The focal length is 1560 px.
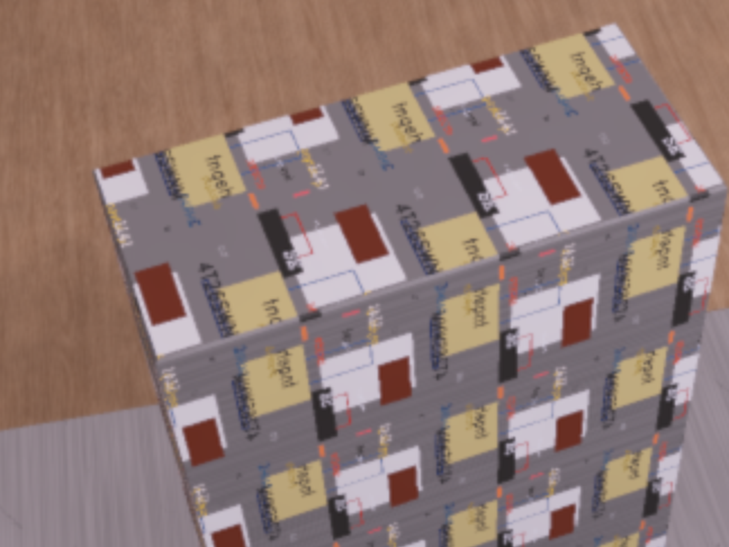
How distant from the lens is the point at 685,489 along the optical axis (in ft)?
1.870

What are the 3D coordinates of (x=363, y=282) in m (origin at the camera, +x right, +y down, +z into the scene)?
(0.000, 0.002, 0.376)

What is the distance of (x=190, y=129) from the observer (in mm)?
1992

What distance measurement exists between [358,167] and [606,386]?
0.099m

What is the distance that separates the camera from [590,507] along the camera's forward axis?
1.606 ft

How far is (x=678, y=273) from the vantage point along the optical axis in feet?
1.346

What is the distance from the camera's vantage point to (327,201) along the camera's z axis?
39.4cm

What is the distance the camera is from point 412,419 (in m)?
0.419

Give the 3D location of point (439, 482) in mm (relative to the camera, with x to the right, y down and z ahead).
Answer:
(22, 60, 448)

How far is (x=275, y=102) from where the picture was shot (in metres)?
2.015

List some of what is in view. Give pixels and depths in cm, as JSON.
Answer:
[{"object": "box", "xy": [424, 354], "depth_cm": 39.9}]

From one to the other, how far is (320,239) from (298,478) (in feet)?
0.239

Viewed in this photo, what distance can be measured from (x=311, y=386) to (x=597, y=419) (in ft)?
0.333

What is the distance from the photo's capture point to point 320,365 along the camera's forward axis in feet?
1.271

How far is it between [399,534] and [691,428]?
170mm
